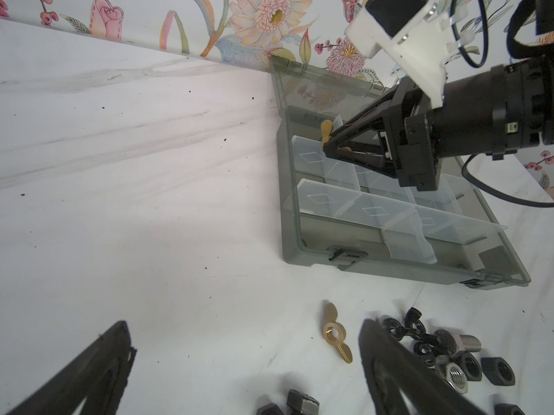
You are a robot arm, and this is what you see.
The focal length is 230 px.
In a list sorted by increasing x-coordinate, would an object exactly at the image centre come after or before the small black six-sided metal nut at <497, 370>? Format: JSON
Answer:
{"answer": "before"}
Which is horizontally closer to the left edge of the image, the small black six-sided metal nut at <497, 370> or the brass wing nut at <331, 326>? Format: JSON
Answer:
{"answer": "the brass wing nut"}
